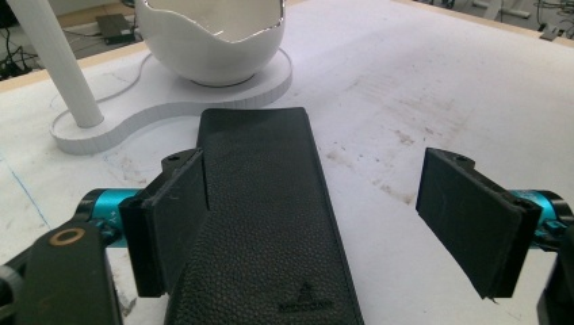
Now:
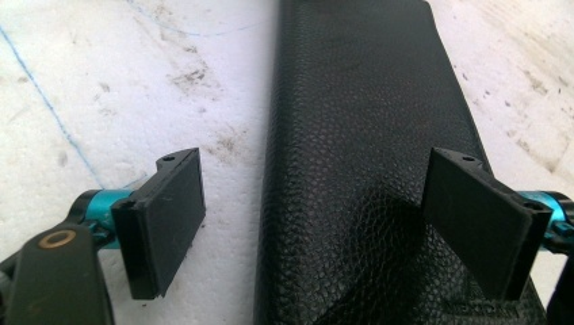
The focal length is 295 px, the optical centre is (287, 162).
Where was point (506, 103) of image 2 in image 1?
[376, 160]
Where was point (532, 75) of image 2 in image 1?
[402, 132]
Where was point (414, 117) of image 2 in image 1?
[278, 192]
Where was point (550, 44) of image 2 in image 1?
[421, 103]
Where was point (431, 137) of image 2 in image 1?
[288, 203]
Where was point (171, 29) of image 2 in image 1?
[130, 171]
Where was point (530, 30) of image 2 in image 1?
[404, 97]
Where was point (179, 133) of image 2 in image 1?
hidden
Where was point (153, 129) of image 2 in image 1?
hidden
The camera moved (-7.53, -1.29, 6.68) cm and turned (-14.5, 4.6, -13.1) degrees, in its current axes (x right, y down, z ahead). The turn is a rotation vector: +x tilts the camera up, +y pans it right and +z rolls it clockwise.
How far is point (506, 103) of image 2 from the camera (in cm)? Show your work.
Same point in image 1: (376, 160)
Lens distortion: small
Without the rotation = (376, 160) rotated by (14.5, -4.6, 13.1) degrees = (359, 103)
Disparity in x = 359 - 506 = -147 px
Pixels from centre = 359 - 287 = 72 px
Depth = (focal length × move right - pixels from centre × move ahead) / disparity = (295 × (-7.53) - 72 × 6.68) / (-147) = (-2221.35 - 480.96) / (-147) = -2702.31 / (-147) = 18.4 cm
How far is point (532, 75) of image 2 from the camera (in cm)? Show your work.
Same point in image 1: (402, 132)
Lens distortion: small
Without the rotation = (402, 132) rotated by (14.5, -4.6, 13.1) degrees = (393, 81)
Disparity in x = 393 - 532 = -139 px
Pixels from centre = 393 - 287 = 106 px
Depth = (focal length × move right - pixels from centre × move ahead) / disparity = (295 × (-7.53) - 106 × 6.68) / (-139) = (-2221.35 - 708.08) / (-139) = -2929.43 / (-139) = 21.1 cm
